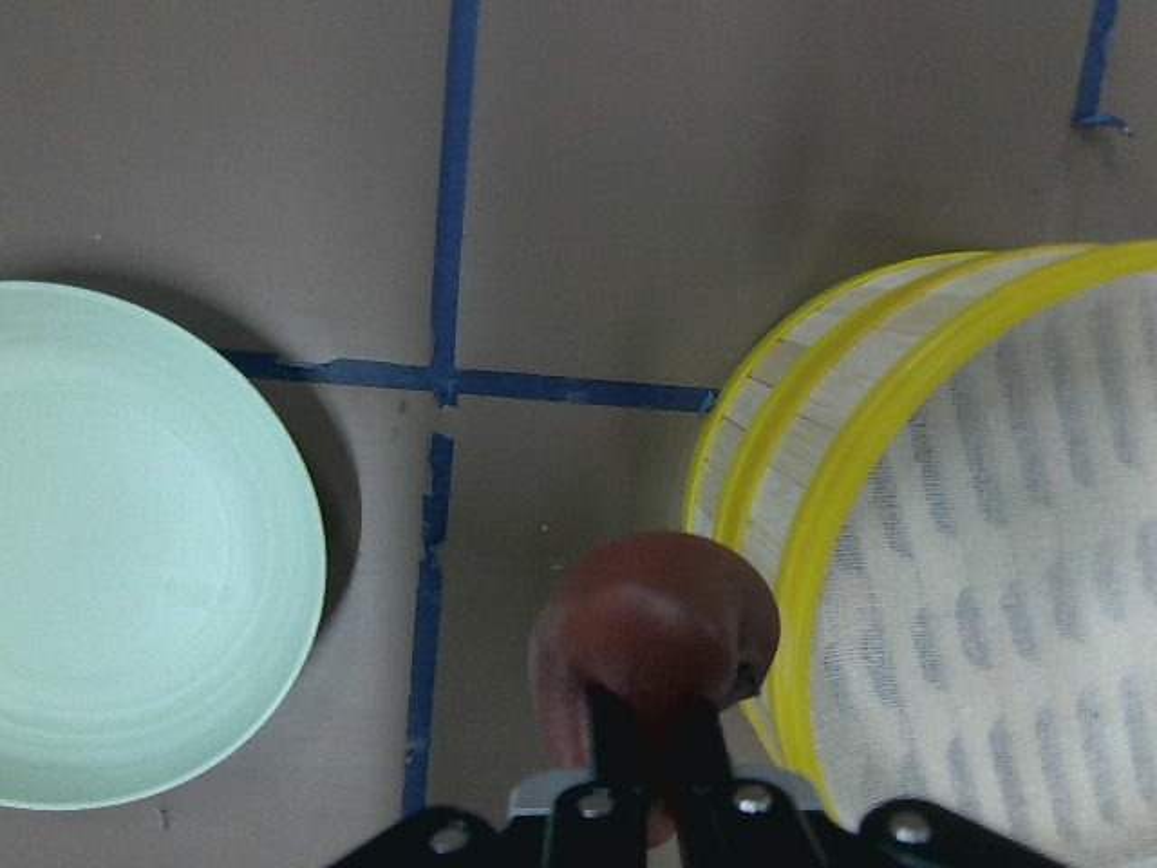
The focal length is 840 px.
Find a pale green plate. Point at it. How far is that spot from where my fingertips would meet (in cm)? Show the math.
Where the fingertips would meet: at (648, 738), depth ~ 16.0 cm
Pale green plate: at (163, 543), depth ~ 33.0 cm
Forward = object depth - fingertip depth = 33.0 - 16.0 = 17.0 cm
Right of the fingertips ~ -17.8 cm
Down from the fingertips ~ -1.6 cm
Straight-line distance = sqrt(forward**2 + right**2 + down**2) = sqrt(17.0**2 + (-17.8)**2 + (-1.6)**2) = 24.7 cm
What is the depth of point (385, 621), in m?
0.349
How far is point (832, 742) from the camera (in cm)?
27.1
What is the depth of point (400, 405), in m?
0.332
